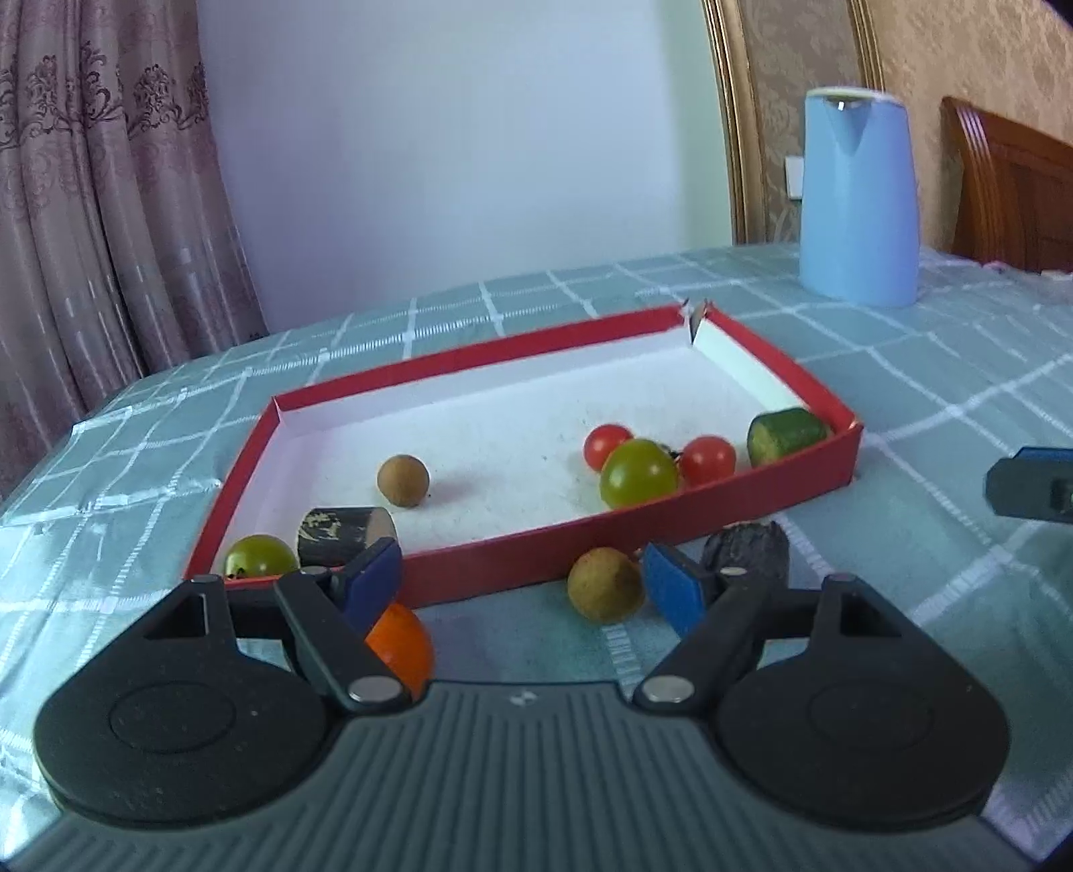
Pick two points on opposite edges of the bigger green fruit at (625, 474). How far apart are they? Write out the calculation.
Physical size ~ 3.3 cm
Edge pixels: (600, 482), (673, 460)
Size in pixels = sqrt((673 - 600)**2 + (482 - 460)**2) = 76 px
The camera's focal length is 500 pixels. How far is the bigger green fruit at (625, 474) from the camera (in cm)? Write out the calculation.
Distance = focal length * physical size / size in pixels = 500 * 3.3 / 76 = 21.7 cm
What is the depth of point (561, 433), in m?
0.28
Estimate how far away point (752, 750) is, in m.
0.04
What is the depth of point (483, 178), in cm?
100.8
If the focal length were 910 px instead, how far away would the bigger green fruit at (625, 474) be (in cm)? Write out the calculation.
Distance = focal length * physical size / size in pixels = 910 * 3.3 / 76 = 39.5 cm
